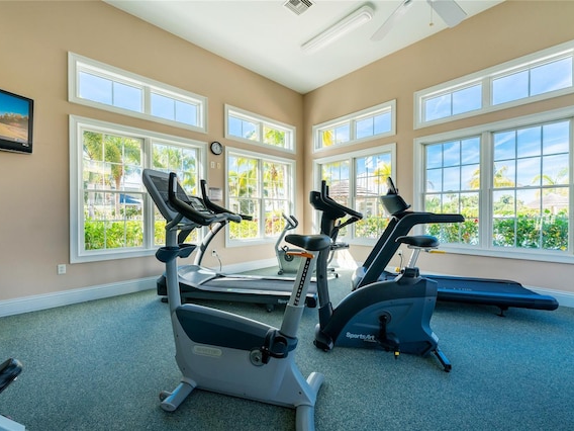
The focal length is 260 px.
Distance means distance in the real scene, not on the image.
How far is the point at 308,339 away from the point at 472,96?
435 centimetres

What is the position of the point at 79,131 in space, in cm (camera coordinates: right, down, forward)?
(-278, -113, 334)

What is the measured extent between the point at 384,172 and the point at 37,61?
5410mm

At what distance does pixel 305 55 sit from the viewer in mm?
4790

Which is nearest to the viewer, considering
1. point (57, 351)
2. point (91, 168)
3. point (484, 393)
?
point (484, 393)

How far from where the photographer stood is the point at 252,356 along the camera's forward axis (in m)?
1.43

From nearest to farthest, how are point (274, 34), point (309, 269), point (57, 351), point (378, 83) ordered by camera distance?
point (309, 269)
point (57, 351)
point (274, 34)
point (378, 83)

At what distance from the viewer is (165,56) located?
4.09 m

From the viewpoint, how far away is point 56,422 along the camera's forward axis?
137cm

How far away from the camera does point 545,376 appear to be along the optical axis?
190 centimetres

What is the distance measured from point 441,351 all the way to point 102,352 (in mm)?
2814

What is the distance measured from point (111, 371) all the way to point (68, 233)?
2.26m

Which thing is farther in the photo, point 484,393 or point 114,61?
point 114,61

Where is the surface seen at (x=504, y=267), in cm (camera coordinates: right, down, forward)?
(306, 73, 380)

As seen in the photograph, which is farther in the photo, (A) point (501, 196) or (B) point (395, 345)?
(A) point (501, 196)

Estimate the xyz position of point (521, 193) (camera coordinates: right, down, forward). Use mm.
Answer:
(3278, -304, 3782)

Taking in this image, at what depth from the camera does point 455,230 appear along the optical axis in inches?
170

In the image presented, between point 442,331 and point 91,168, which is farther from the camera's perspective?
point 91,168

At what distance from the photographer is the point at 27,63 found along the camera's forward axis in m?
2.94

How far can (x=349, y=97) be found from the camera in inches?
216

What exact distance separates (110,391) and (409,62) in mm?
5884

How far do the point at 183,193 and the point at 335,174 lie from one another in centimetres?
440

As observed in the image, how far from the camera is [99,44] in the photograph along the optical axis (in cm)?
346
